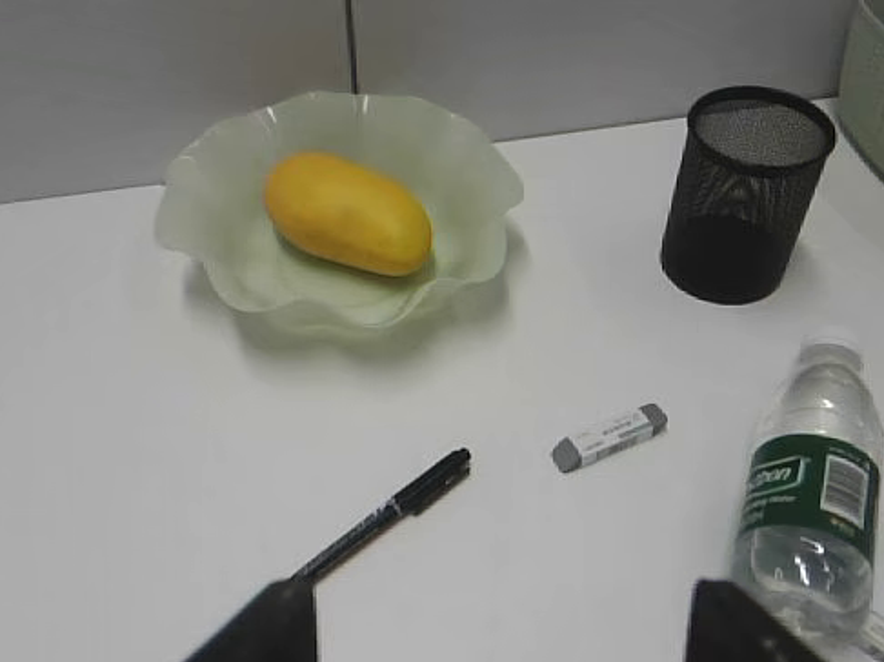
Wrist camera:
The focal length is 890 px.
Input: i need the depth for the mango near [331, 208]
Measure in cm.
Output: 54.0 centimeters
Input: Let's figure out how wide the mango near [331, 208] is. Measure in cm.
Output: 6.1 centimeters
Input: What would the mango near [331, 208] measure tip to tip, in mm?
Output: 116 millimeters
